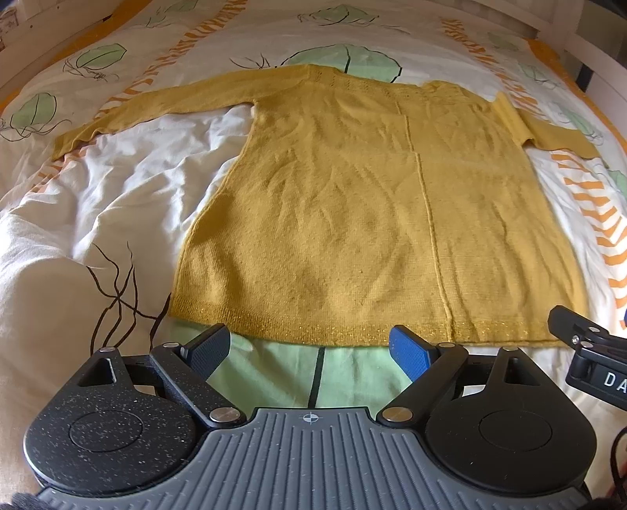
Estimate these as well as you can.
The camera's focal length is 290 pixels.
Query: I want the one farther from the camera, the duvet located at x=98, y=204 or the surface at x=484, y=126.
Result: surface at x=484, y=126
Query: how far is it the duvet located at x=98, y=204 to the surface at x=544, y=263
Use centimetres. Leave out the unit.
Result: 47
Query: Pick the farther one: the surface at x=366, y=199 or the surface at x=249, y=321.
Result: surface at x=366, y=199
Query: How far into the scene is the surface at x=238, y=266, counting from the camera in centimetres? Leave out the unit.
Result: 22
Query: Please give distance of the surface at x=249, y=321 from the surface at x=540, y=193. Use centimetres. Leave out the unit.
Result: 37
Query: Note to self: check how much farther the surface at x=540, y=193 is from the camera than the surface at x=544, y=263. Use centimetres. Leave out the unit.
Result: 6
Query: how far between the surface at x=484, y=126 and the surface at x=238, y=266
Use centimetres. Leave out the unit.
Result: 41
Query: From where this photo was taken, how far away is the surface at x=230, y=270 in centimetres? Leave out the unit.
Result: 22
